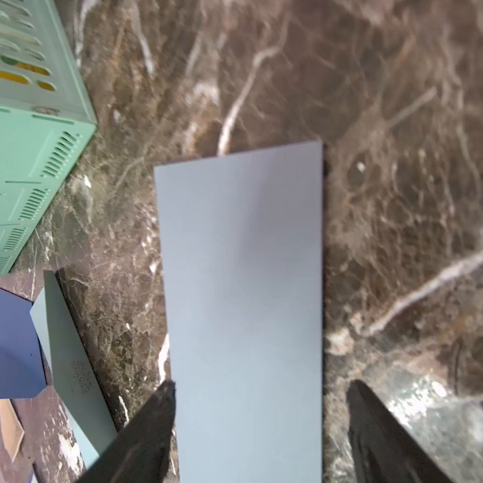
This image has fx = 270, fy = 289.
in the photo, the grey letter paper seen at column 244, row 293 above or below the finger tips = Above.
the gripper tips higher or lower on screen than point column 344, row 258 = Lower.
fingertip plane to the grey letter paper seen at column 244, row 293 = 61 millimetres.
